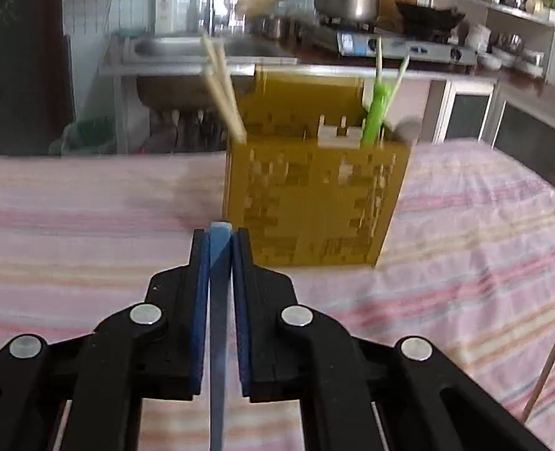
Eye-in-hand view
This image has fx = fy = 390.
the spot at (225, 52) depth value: 42.2 inches
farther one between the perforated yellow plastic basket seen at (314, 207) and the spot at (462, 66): the spot at (462, 66)
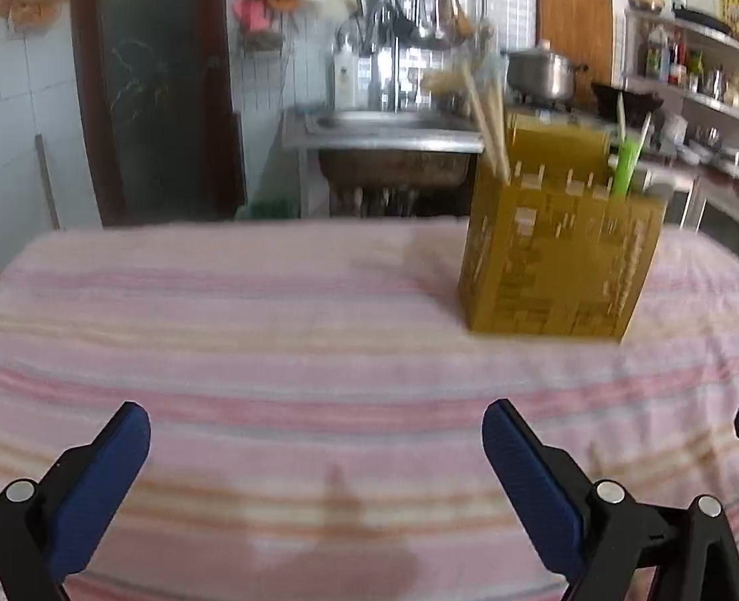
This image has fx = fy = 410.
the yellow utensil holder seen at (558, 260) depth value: 11.4 inches
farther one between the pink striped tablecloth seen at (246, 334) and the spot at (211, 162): the spot at (211, 162)
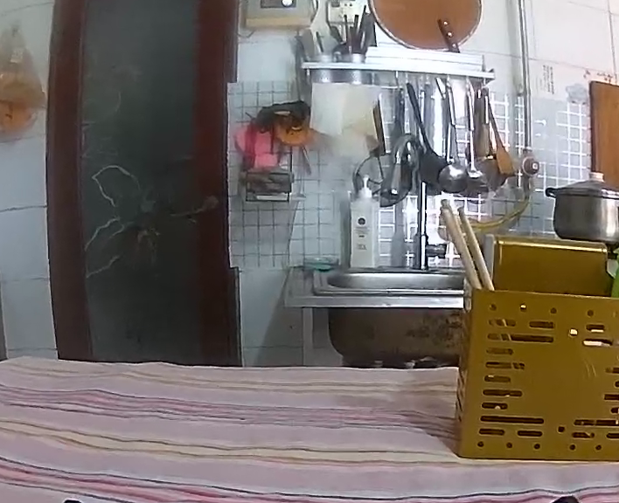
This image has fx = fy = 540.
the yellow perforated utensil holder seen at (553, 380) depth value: 14.1 inches
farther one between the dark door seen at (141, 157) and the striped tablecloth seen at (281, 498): the dark door
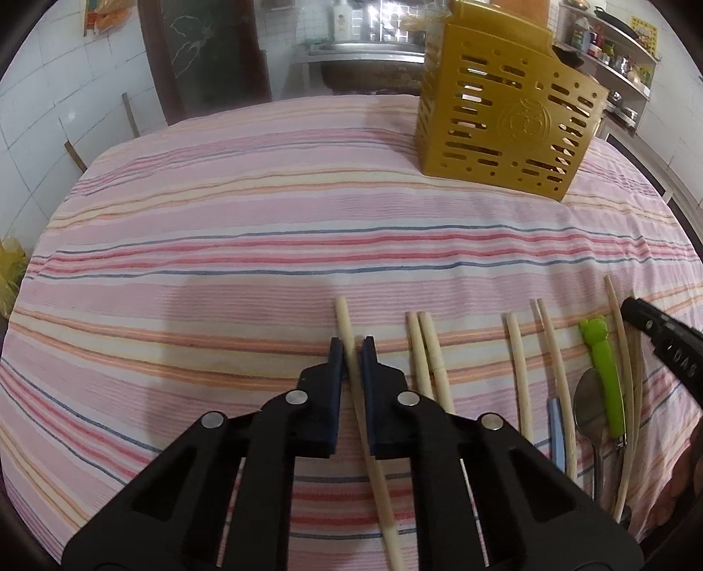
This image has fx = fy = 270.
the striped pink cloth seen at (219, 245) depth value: 6.3 inches
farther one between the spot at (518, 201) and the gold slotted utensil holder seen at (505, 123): the spot at (518, 201)
